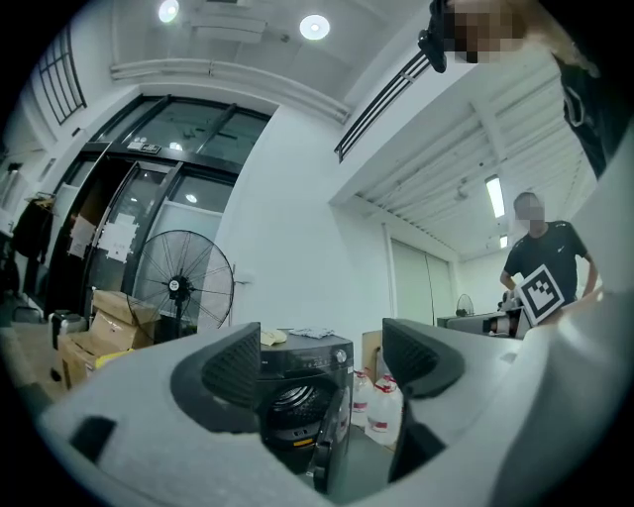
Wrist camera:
**Question:** Point to any machine. Not visible? Then just say null.
**Answer:** <297, 361>

